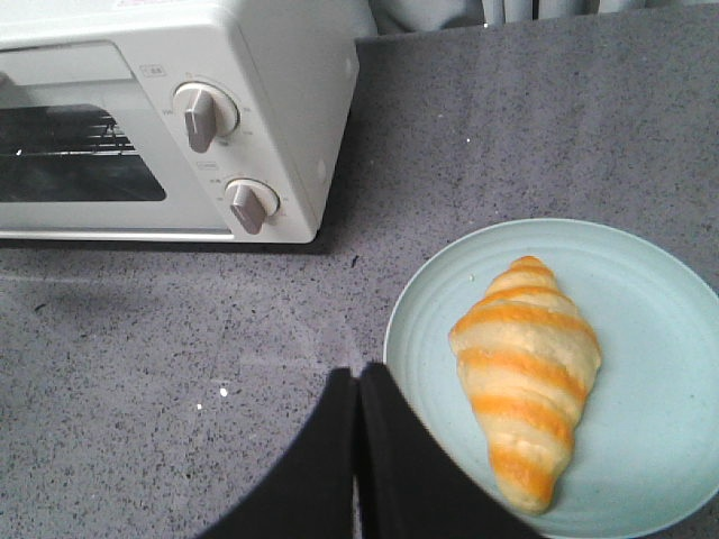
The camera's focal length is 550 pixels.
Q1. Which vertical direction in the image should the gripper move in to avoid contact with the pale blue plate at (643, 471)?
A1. Up.

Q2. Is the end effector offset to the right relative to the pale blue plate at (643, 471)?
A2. No.

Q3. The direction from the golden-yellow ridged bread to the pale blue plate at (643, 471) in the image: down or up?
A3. Down.

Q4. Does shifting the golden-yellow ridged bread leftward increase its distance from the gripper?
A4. No.

